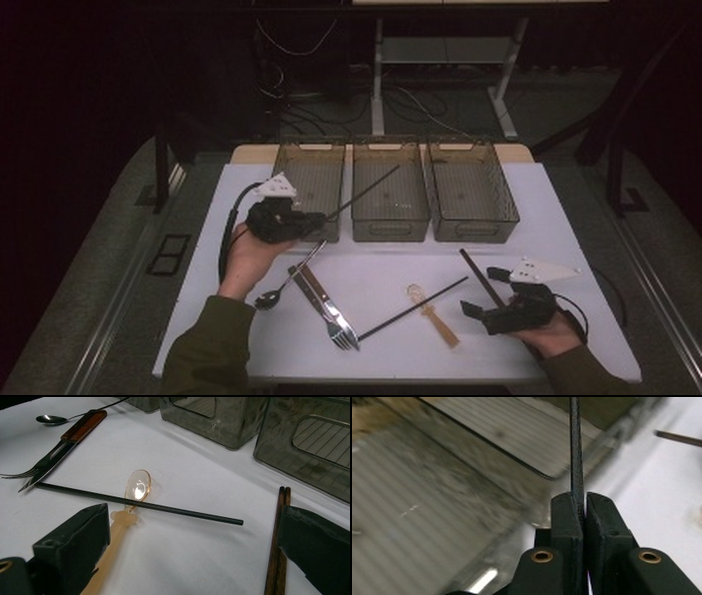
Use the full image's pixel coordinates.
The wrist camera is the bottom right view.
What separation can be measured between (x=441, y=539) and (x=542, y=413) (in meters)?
0.21

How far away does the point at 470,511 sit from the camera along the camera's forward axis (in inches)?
10.13

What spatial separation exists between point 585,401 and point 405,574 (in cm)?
27.1

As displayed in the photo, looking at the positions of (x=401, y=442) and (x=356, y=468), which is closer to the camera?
(x=356, y=468)

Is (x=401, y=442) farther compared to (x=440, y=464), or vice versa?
(x=401, y=442)

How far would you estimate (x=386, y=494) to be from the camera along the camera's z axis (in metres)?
0.27

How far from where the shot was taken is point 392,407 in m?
0.28

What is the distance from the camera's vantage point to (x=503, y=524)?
249 mm

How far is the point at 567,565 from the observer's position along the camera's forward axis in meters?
0.08

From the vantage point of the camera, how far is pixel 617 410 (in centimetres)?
30.4

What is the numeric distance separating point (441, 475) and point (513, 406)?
149 millimetres

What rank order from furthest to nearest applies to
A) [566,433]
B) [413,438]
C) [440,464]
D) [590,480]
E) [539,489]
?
[566,433] > [413,438] > [440,464] > [590,480] > [539,489]

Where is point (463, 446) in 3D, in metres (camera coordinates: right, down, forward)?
(-0.055, -0.044, 0.240)

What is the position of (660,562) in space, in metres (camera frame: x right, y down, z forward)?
(0.034, 0.017, 0.063)

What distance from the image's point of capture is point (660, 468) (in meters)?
0.30

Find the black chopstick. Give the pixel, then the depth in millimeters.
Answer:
(576, 443), 122 millimeters

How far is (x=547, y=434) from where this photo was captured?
1.089 feet

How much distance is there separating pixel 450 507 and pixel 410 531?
38mm
